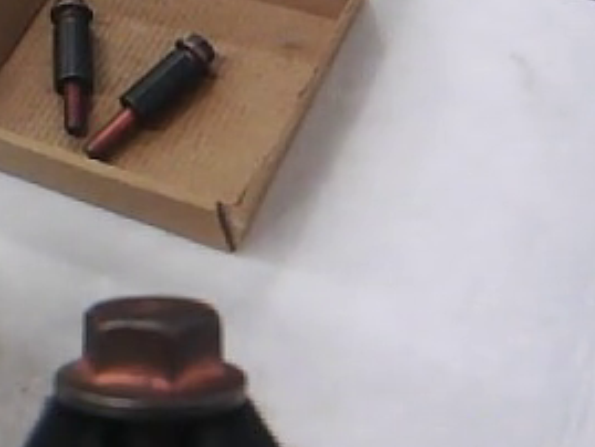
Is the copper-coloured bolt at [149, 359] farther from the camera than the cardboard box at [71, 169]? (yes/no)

no

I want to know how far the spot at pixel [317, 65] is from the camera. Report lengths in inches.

~19.4 in

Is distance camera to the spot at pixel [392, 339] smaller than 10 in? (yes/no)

no

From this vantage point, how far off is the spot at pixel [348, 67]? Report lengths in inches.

~19.4 in

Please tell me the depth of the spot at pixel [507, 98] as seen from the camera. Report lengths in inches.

~18.7 in

